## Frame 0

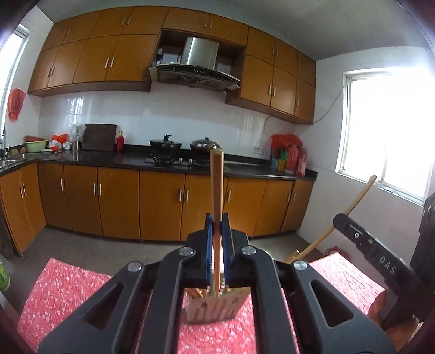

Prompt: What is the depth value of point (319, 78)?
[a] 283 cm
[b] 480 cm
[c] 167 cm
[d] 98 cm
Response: [c]

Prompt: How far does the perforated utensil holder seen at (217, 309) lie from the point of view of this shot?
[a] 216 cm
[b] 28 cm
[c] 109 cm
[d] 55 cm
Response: [b]

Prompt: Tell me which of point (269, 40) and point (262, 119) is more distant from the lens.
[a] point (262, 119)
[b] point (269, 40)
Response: [a]

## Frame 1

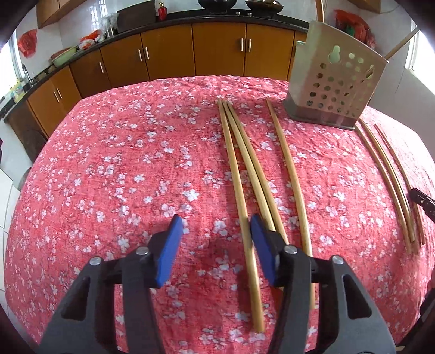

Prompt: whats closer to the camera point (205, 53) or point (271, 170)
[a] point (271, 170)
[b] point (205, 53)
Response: [a]

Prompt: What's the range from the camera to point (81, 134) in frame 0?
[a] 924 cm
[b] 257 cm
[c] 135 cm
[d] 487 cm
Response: [c]

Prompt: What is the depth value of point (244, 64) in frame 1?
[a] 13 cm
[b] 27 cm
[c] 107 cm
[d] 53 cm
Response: [c]

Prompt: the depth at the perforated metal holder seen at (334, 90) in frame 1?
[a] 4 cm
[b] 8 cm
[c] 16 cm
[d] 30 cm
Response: [c]

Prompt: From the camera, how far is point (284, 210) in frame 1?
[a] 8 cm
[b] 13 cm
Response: [b]

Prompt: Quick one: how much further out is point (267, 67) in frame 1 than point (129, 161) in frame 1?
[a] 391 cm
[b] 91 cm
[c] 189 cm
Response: [b]

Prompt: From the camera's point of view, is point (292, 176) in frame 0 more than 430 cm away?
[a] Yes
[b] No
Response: [b]

